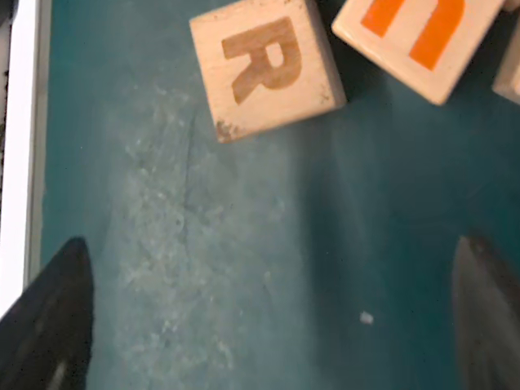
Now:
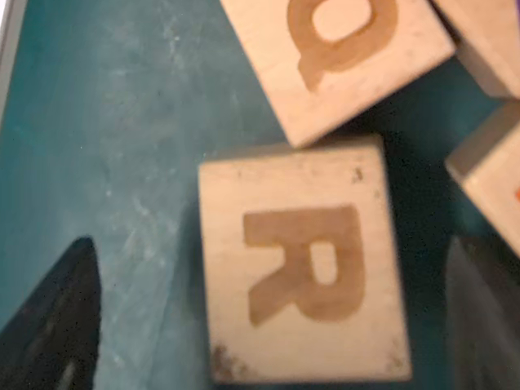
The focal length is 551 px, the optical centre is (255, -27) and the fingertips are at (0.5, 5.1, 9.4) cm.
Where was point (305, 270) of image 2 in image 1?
[264, 62]
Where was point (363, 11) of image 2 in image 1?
out of view
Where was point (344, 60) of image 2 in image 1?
out of view
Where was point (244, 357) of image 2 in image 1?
[235, 123]
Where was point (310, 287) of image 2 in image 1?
[269, 71]
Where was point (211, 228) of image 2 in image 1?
[203, 55]
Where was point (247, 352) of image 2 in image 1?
[237, 119]
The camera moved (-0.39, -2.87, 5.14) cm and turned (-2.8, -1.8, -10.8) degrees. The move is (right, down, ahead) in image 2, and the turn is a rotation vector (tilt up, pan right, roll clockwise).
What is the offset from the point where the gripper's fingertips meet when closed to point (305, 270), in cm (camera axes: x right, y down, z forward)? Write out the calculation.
Match in image 1: (264, 62)
Lens distortion: small
With the camera's turn undone = (264, 62) rotated by (2.8, 1.8, 10.8) degrees = (267, 36)
Parallax in y = 36 − 270 = -234 px
Pixels from centre = 36 − (-27) = 63 px
Depth = (focal length × move down − pixels from centre × move ahead) ÷ parallax = (551 × (-2.87) − 63 × 5.14) ÷ (-234) = (-1581.37 − 323.82) ÷ (-234) = -1905.19 ÷ (-234) = 8.1 cm
Right of the camera ≈ 0.7 cm
Down from the camera ≈ 4.1 cm
From the fingertips = (right, down, depth) − fingertips = (0.7, 4.1, 8.1) − (0.5, 5.1, 9.4) = (0.2, -1.0, -1.3) cm
Between the fingers? maybe
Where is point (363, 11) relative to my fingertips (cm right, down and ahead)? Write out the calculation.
Match in image 1: out of view, so can't triangulate
Estimated depth ≈ 9.2 cm
Right of the camera = (x − centre x) × depth ÷ focal length = (363 − 255) × 9.2 ÷ 551 = 1.8 cm
Down from the camera = (y − centre y) × depth ÷ focal length = (11 − (-27)) × 9.2 ÷ 551 = 0.6 cm
From the fingertips = (right, down, depth) − fingertips = (1.8, 0.6, 9.2) − (0.5, 5.1, 9.4) = (1.3, -4.5, -0.2) cm
Between the fingers? no
